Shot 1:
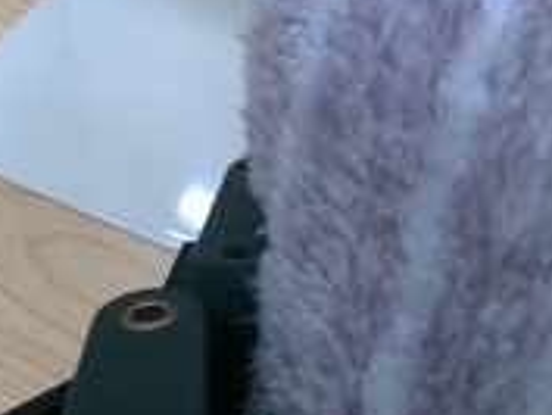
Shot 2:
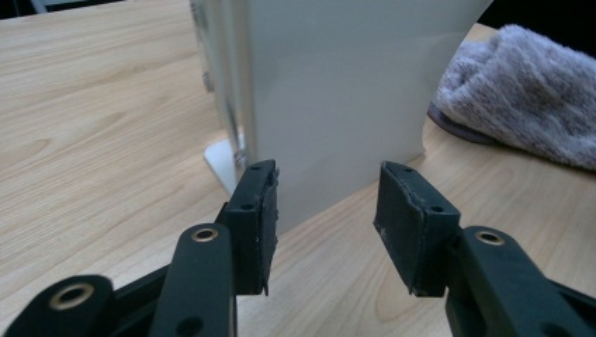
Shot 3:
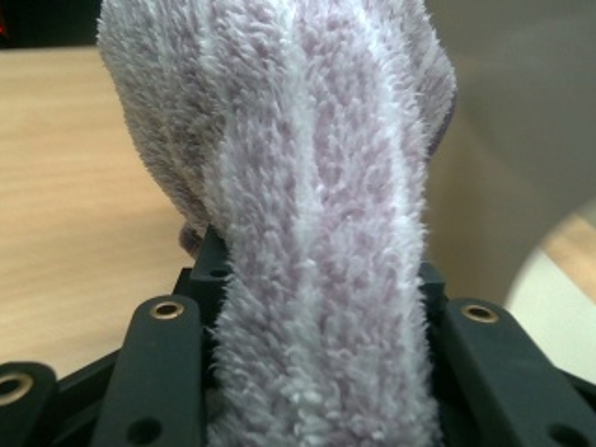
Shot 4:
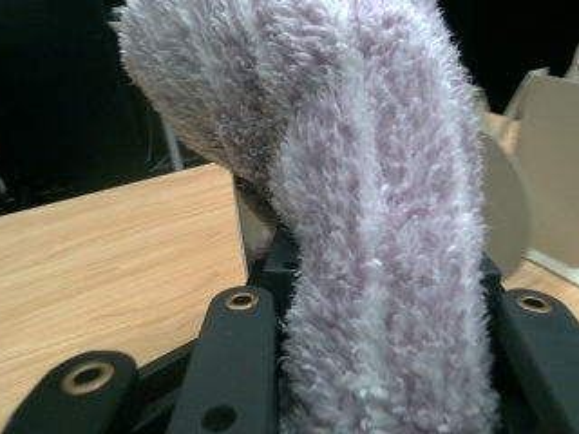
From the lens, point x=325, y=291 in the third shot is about 7 cm away.
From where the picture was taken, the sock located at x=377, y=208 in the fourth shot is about 7 cm away.
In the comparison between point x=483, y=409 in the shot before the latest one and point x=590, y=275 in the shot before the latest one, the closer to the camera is point x=483, y=409 in the shot before the latest one.
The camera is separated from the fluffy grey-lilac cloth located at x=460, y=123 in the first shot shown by 7 cm.
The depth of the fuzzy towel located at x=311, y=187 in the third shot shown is 7 cm.
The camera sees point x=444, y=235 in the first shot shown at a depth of 7 cm.
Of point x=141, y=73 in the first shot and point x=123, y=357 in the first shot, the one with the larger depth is point x=141, y=73 in the first shot.
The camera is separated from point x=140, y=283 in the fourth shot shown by 34 cm.
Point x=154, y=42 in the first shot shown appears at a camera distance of 17 cm.
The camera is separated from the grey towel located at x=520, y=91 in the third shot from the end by 21 cm.
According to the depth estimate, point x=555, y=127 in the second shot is 22 cm from the camera.
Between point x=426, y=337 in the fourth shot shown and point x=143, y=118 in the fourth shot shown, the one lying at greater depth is point x=143, y=118 in the fourth shot shown.
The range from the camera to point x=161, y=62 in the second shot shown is 29 cm.
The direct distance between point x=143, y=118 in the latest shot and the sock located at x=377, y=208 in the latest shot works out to 179 cm.
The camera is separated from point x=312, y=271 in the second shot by 15 cm.
